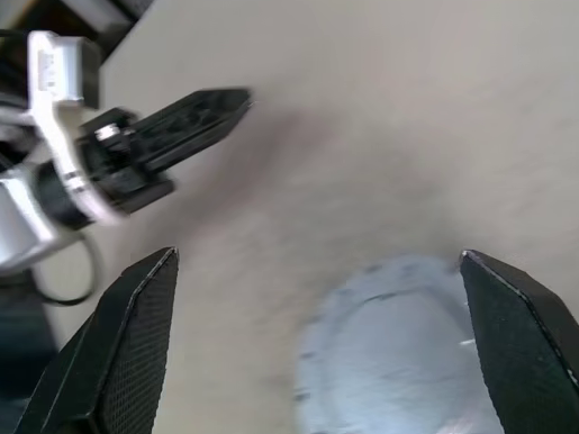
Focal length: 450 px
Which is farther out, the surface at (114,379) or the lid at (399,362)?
the lid at (399,362)
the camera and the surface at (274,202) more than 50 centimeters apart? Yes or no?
no
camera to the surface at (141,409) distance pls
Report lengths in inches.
2.9 inches
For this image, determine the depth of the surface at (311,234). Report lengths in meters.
0.261 meters
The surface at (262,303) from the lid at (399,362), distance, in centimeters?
8.9 centimeters
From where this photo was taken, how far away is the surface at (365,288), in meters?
0.222 meters
